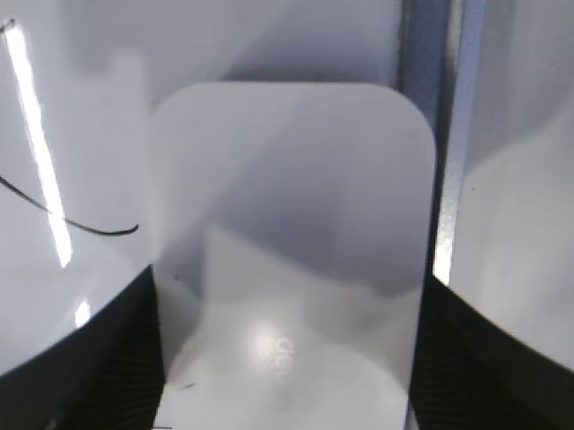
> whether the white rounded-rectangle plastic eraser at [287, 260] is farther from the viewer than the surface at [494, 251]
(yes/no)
No
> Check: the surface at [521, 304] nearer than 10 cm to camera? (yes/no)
No
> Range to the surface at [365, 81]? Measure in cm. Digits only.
11
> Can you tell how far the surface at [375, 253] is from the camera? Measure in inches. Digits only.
4
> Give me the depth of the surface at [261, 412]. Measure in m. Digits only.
0.11
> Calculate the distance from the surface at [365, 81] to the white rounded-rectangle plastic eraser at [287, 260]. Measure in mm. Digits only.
51
